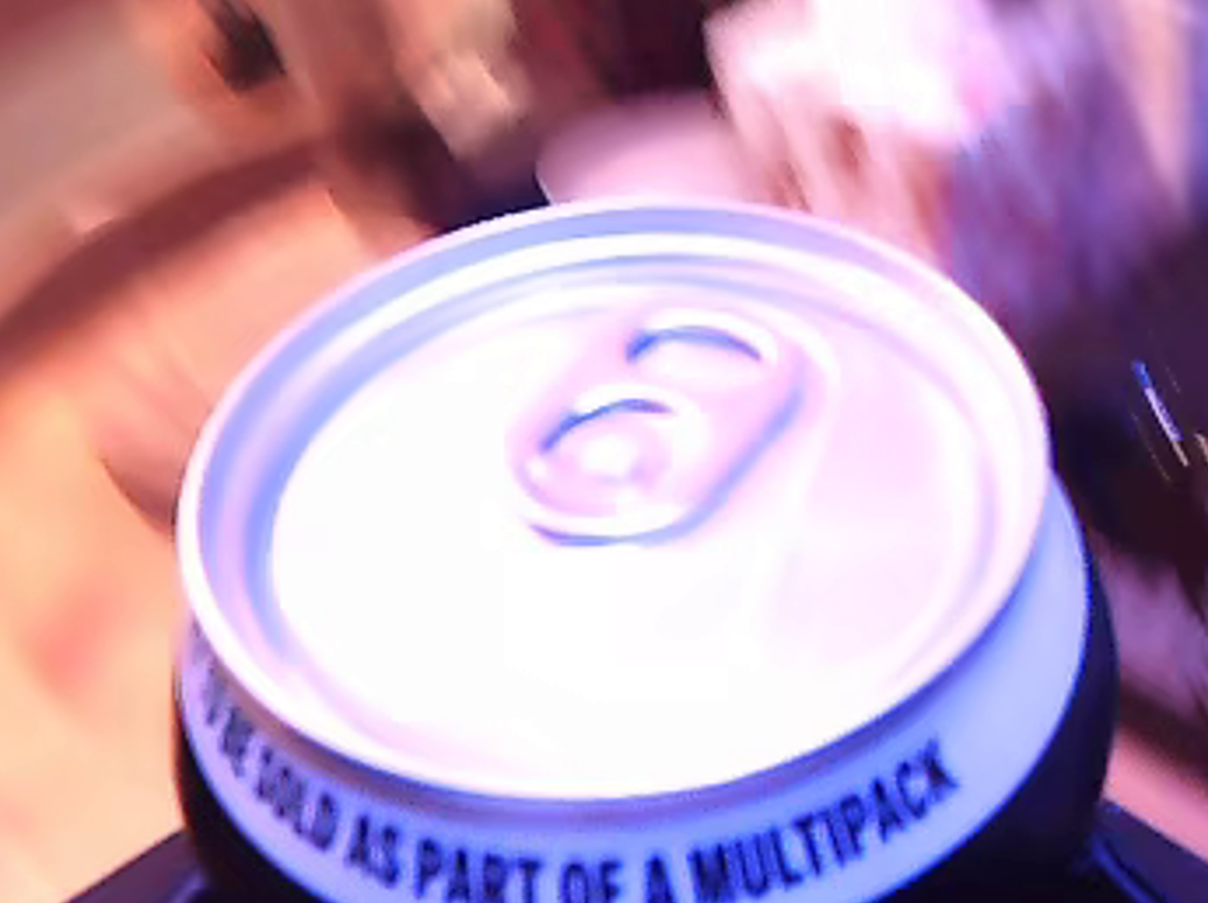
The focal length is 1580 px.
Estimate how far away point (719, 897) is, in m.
0.08
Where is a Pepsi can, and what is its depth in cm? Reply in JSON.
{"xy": [653, 656], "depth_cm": 8.4}
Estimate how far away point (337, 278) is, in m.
0.70
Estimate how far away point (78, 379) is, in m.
0.76
